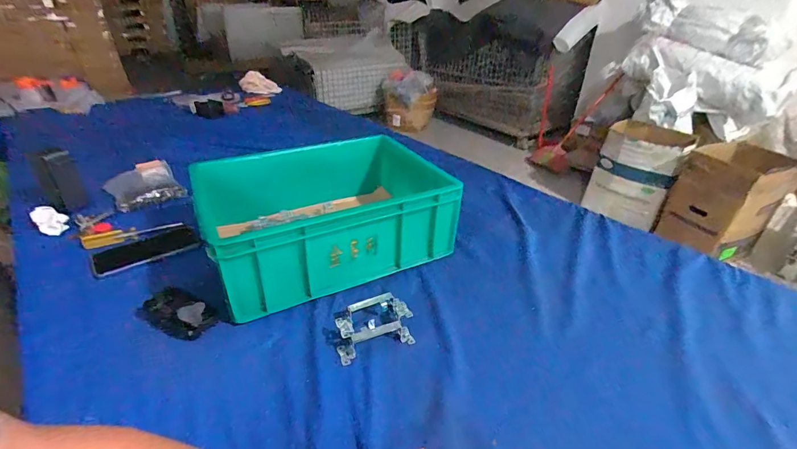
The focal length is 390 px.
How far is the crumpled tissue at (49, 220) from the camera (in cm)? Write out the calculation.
Opposite edges: (30, 211), (65, 230)
Physical span ≈ 7.8 cm
Span in the image = √((65 − 30)² + (230 − 211)²) = 40 px
Depth = focal length × physical span / span in the image = 390 × 7.8 / 40 = 76.0 cm
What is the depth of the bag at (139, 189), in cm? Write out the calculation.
Opposite edges: (103, 190), (172, 171)
Physical span ≈ 16.6 cm
Span in the image = √((172 − 103)² + (190 − 171)²) = 72 px
Depth = focal length × physical span / span in the image = 390 × 16.6 / 72 = 89.9 cm
